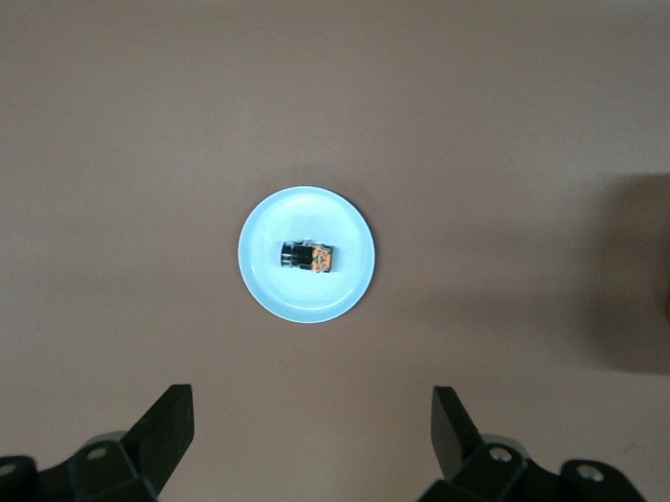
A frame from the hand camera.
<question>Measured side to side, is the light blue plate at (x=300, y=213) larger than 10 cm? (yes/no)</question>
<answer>yes</answer>
